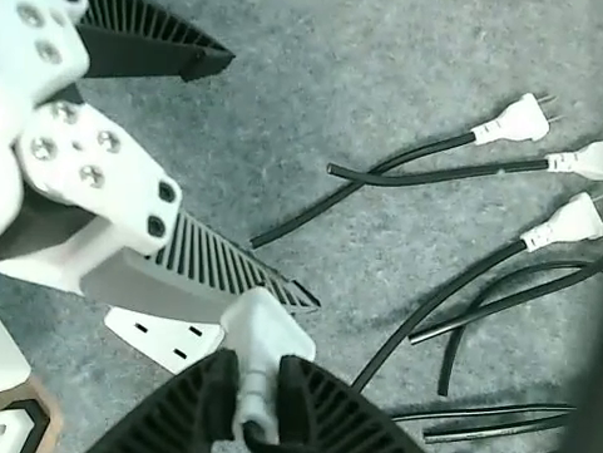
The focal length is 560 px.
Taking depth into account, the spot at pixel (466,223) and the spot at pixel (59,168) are 8.6 in apart.
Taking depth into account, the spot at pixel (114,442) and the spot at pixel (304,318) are 7.4 in apart.
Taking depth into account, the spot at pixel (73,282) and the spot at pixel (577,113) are 10.8 in apart.
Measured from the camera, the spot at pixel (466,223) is 11.5 in away.
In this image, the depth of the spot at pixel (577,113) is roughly 12.1 in.
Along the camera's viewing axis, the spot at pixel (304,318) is 10.8 in out.
